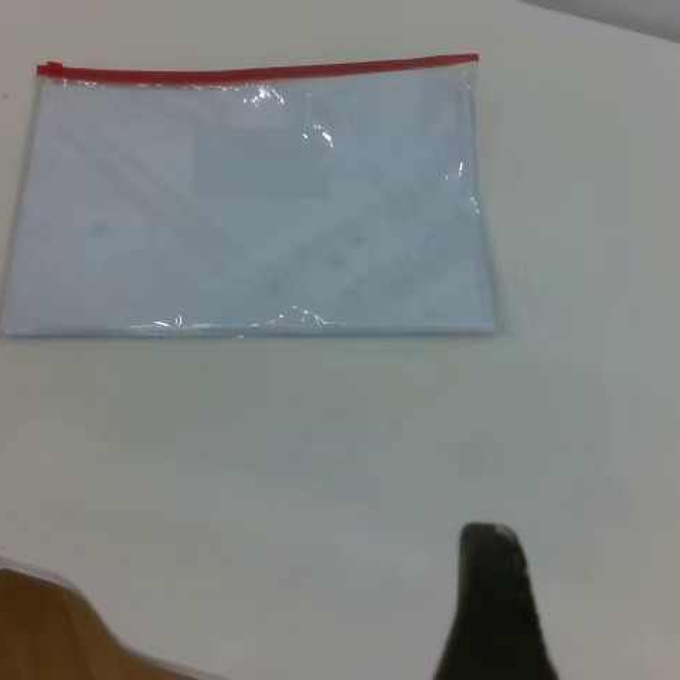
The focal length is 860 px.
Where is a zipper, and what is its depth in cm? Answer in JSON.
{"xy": [258, 74], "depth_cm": 66.4}
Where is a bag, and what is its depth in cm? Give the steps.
Pixel: (252, 204)
Edges: (16, 203), (479, 194)
Apparent span = sqrt((479 - 16)^2 + (203 - 194)^2) = 463 px
True span ≈ 32.0 cm
Depth = focal length * true span / apparent span = 860 * 32.0 / 463 = 59.4 cm
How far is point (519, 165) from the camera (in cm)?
63.9
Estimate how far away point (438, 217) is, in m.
0.607
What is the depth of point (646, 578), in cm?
48.4
